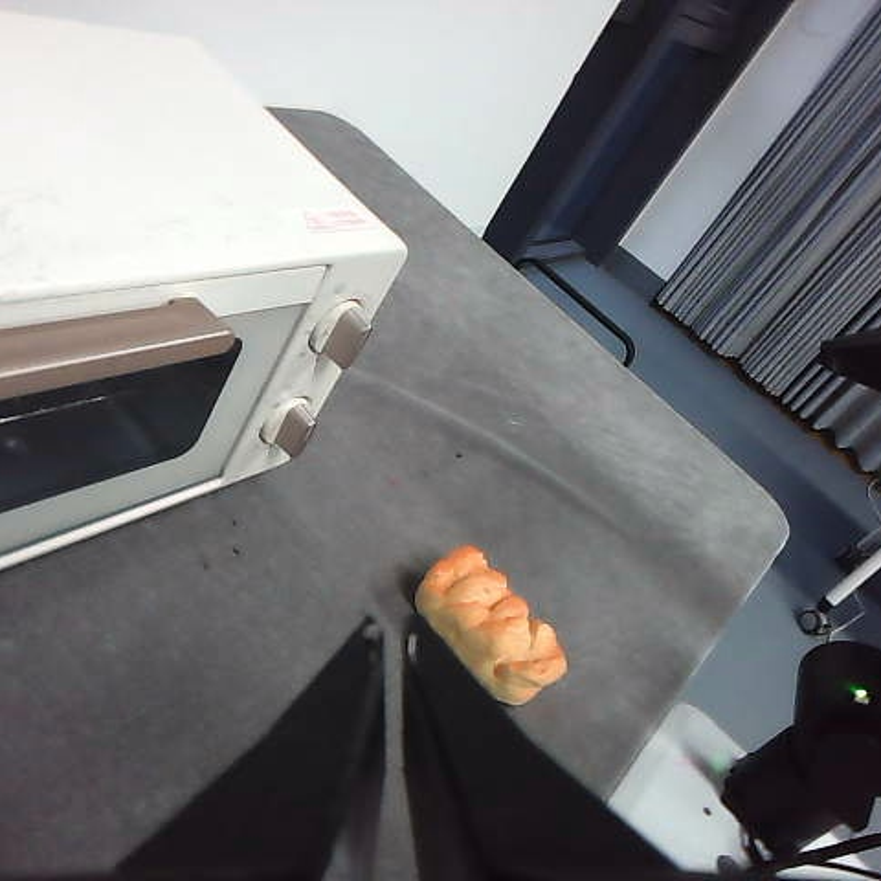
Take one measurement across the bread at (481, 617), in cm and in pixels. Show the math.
True size ≈ 10.2 cm
Edge pixels: (433, 565), (544, 685)
Apparent size = √((544 − 433)² + (685 − 565)²) = 163 px
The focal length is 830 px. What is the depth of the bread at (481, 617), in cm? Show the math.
Depth = focal length × true size / apparent size = 830 × 10.2 / 163 = 51.9 cm
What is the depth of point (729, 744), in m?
0.605
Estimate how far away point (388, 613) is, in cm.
54.5
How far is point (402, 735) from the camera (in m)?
0.107
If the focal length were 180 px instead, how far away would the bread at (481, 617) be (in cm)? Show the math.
Depth = focal length × true size / apparent size = 180 × 10.2 / 163 = 11.3 cm
